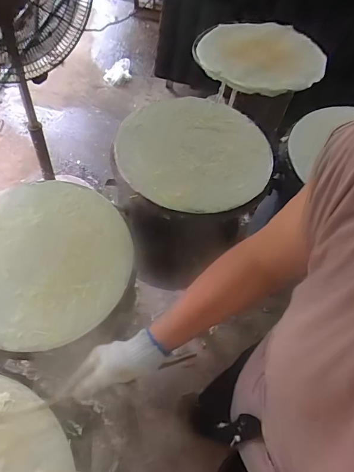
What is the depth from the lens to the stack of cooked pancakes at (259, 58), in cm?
108.9
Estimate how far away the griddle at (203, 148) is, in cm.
88.1
